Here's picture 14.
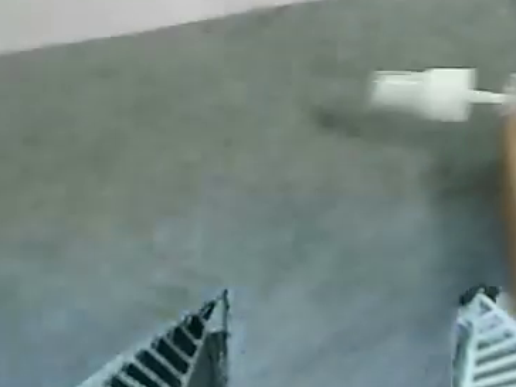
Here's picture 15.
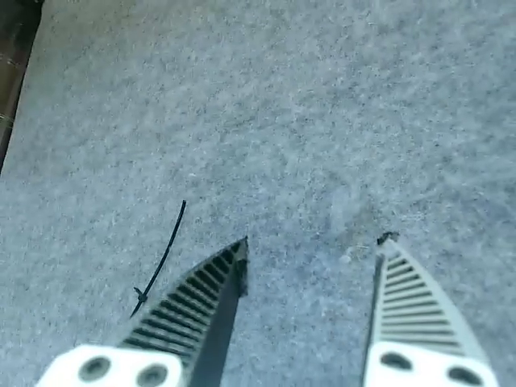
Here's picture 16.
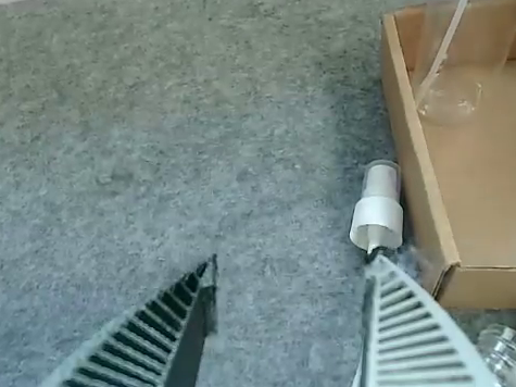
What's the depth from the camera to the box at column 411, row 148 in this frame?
Around 0.221 m
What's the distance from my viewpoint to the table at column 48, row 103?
Around 0.318 m
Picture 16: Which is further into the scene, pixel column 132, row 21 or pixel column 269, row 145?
Pixel column 132, row 21
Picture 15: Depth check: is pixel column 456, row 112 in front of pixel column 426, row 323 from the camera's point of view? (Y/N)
N
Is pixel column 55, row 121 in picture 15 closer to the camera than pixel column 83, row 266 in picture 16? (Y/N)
N
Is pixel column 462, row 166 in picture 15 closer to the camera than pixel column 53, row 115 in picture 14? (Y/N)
Y
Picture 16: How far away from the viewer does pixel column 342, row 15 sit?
Around 0.332 m
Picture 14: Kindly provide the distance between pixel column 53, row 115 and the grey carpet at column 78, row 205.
Around 0.073 m
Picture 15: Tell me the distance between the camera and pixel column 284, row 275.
Around 0.205 m
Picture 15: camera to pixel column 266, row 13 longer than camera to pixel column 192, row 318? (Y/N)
Y
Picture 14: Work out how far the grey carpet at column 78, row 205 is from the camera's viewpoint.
Around 0.344 m
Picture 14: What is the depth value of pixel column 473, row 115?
Around 0.331 m
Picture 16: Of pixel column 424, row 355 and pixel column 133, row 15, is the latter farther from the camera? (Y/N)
Y
